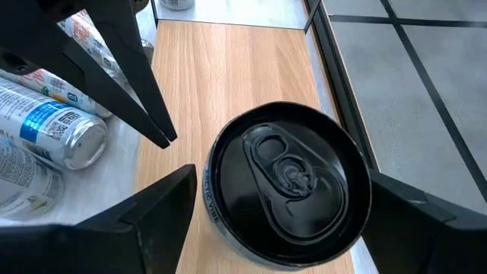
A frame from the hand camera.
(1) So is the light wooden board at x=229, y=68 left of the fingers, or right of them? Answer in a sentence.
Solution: To reach the light wooden board at x=229, y=68, the hand has to go left.
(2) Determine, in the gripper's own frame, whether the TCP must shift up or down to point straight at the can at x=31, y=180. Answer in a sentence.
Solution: In the gripper's own frame, pointing straight at the can at x=31, y=180 requires the gripper to move down.
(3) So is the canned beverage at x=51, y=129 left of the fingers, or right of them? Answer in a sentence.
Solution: To reach the canned beverage at x=51, y=129, the hand has to go left.
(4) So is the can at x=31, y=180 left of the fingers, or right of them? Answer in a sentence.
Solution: To reach the can at x=31, y=180, the hand has to go left.
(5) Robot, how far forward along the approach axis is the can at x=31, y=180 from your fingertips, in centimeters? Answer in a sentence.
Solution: The can at x=31, y=180 lies ahead of the gripper tips, along the gripper axis, by 8.7 centimeters.
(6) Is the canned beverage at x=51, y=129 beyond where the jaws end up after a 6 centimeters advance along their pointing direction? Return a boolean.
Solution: true
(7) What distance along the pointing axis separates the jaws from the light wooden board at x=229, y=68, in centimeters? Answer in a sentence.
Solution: The along-axis distance from the fingertips to the light wooden board at x=229, y=68 works out to 21.1 centimeters.
